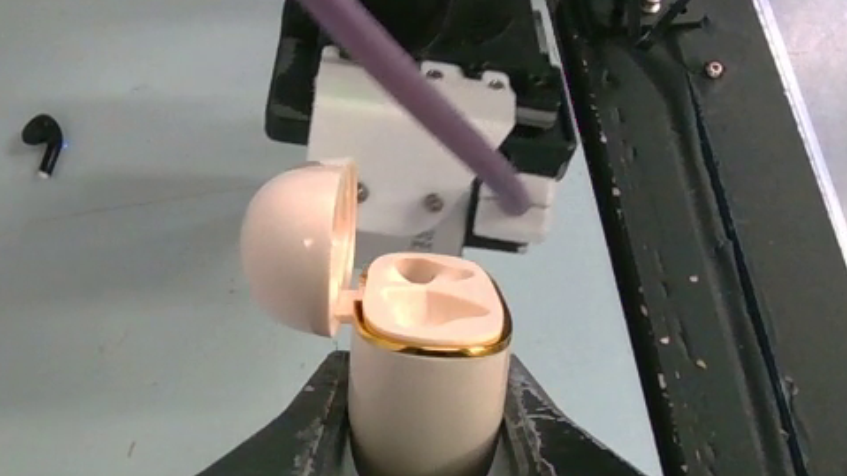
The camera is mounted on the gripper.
How big is the gap between the gripper tips and the cream charging case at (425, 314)?
1.9 inches.

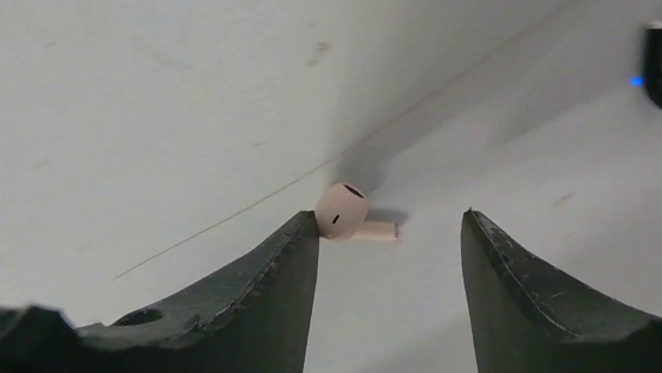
How big is the gap between the gripper tips and the cream earbud?
0.7 inches.

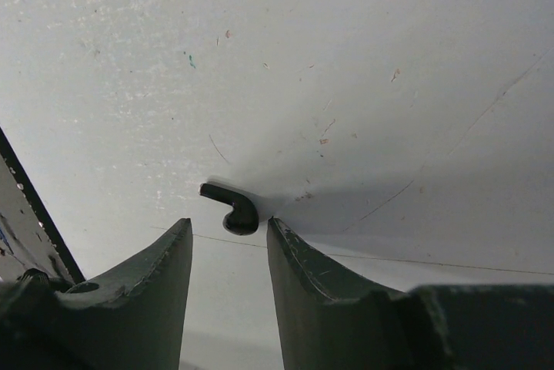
How big is the gap between the gripper tips and the black earbud?
0.2 inches.

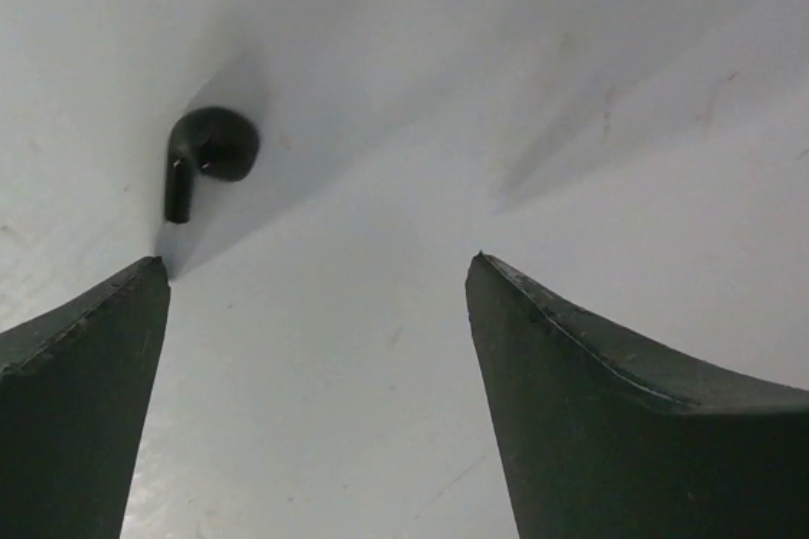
How big is the gap between the gripper tips and the black earbud?
1.6 inches.

